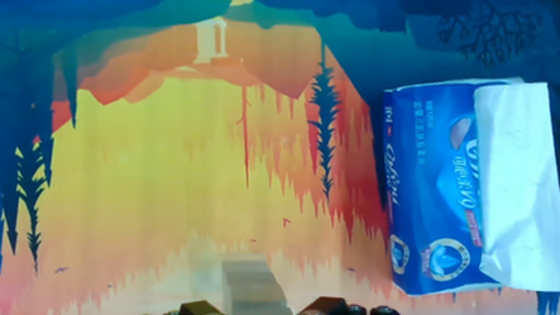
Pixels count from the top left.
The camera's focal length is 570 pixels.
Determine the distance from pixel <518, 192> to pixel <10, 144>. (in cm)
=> Around 34.1 centimetres.
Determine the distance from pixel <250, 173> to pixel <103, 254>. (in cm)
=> Around 11.8 centimetres.
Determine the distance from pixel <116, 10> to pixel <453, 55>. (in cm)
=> Around 24.0 centimetres.
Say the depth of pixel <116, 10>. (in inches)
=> Around 15.2 inches.
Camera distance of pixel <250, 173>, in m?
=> Around 0.407 metres.
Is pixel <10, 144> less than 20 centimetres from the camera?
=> No.
